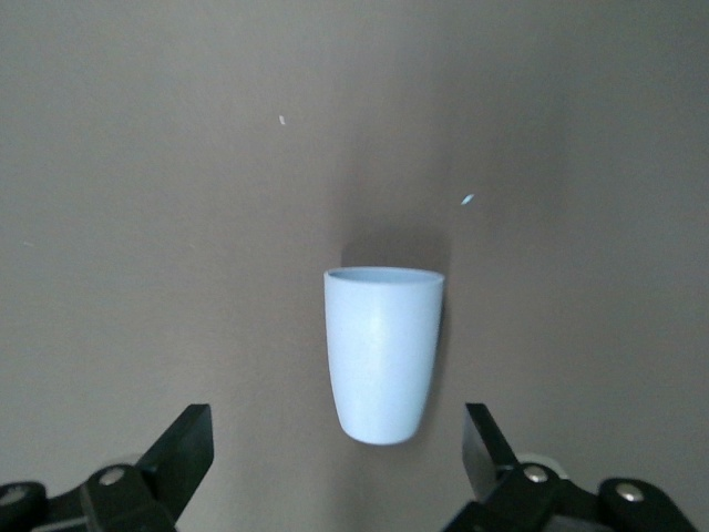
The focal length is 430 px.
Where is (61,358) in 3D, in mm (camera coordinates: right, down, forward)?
(-221, 68, 317)

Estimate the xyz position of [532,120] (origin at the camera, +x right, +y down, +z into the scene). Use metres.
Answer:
(0.135, -0.114, 0.329)

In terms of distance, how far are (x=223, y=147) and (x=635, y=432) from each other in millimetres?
389

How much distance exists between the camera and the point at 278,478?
325 mm

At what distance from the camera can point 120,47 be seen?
1.032 feet

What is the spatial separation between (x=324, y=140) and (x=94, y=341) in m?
0.229

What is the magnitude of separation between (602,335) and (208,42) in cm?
37.5

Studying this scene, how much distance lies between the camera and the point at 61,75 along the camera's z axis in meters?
0.313

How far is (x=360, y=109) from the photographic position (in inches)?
12.71

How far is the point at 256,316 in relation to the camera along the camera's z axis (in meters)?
0.322

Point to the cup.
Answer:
[381,351]

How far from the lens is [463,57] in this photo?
1.068 feet

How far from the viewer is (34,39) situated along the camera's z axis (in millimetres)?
312

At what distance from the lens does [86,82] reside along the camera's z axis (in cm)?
31.4

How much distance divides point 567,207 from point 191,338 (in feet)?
1.000
